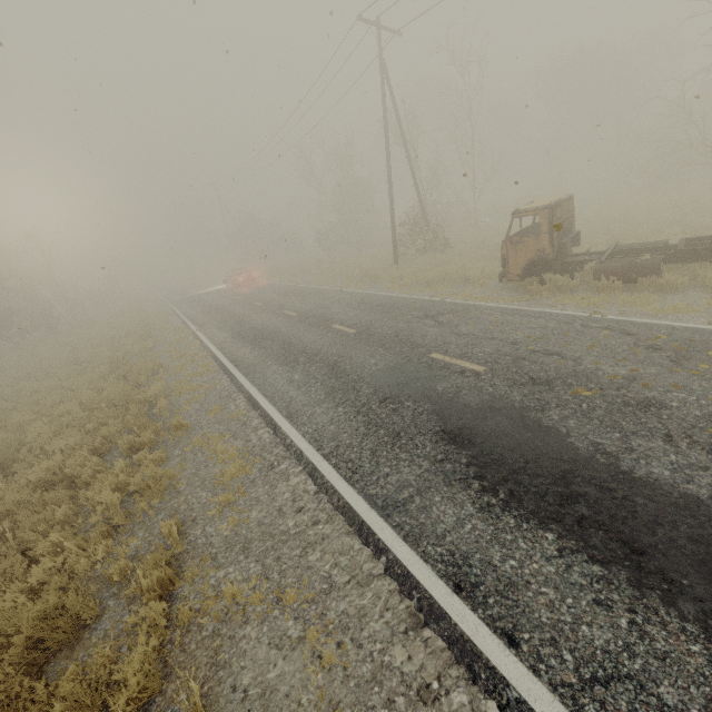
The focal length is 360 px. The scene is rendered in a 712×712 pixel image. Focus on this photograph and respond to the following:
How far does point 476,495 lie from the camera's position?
171 inches

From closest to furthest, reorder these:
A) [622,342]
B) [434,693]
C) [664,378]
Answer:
[434,693] < [664,378] < [622,342]

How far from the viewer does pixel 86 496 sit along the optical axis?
6.82 metres

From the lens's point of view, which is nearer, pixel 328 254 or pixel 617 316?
pixel 617 316

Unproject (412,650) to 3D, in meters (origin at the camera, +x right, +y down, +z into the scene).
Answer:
(0.50, 2.64, 3.19)

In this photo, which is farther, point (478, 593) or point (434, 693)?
point (478, 593)

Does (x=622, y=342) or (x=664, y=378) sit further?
(x=622, y=342)

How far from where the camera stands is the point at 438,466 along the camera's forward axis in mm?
4934

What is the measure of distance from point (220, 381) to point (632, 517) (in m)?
9.98

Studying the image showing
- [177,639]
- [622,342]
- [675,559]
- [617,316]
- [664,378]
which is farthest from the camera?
[617,316]

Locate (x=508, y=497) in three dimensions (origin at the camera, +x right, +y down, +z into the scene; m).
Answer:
(1.80, 1.67, 4.18)

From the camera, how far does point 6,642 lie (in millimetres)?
3889

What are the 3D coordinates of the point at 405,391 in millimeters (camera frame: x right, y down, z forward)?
(975, 690, 7012)

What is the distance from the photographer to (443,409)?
20.0 ft

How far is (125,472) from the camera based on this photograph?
21.8 feet

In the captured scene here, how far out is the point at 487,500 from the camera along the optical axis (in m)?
4.23

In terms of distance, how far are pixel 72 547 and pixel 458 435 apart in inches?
234

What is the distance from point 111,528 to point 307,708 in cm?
422

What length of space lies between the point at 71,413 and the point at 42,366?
35.4 feet

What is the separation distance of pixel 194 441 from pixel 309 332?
5.84 m

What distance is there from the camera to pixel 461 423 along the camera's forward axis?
565 cm
